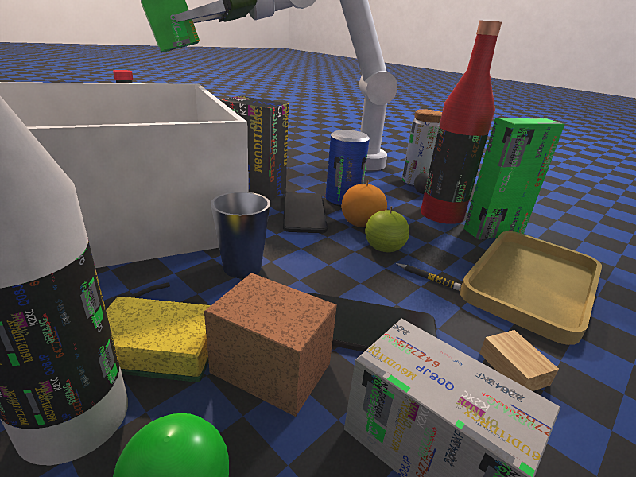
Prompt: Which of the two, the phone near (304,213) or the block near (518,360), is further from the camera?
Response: the phone

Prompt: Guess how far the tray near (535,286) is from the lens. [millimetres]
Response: around 500 mm

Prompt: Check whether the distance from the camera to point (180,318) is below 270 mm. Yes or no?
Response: no

